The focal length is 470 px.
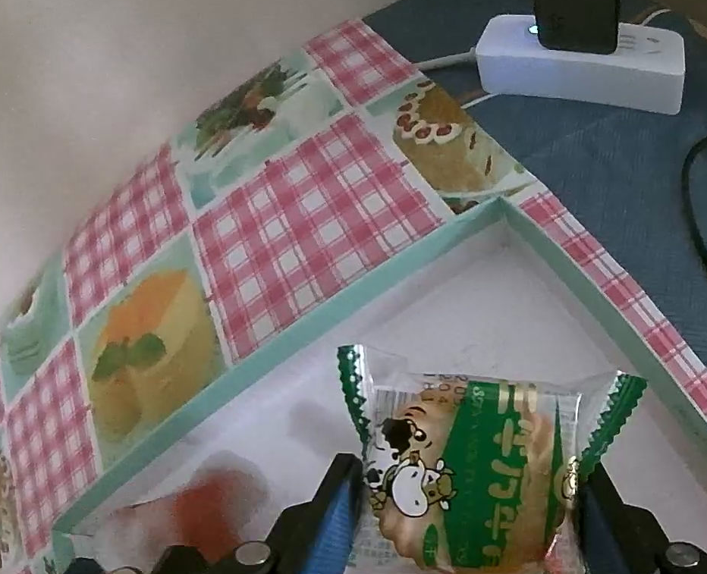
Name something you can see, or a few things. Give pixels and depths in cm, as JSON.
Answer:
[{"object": "power strip", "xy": [585, 65], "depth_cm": 19.5}, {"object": "white tray", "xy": [513, 300], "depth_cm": 17.3}, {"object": "green biscuit packet", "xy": [475, 475], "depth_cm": 9.2}]

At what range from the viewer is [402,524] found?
9.3 centimetres

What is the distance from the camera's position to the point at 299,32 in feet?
1.09

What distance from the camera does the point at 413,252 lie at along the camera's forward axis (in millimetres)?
172

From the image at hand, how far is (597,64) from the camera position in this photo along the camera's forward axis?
19.1cm

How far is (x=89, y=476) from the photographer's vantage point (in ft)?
0.77

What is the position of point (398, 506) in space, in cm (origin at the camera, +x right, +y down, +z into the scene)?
(0.8, 4.8, 9.4)

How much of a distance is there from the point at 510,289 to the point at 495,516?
10.5 centimetres

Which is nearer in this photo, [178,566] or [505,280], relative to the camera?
[178,566]

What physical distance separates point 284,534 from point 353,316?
109 millimetres

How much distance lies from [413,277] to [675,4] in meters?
0.34

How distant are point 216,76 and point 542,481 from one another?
0.36 meters

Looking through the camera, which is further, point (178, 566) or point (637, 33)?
point (637, 33)

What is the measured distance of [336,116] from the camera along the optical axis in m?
0.27

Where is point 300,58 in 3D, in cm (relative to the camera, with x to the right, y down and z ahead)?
(-4.7, -16.8, 31.5)

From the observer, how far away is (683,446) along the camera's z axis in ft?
0.39

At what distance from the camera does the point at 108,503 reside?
0.649 ft

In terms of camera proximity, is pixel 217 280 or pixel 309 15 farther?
pixel 309 15
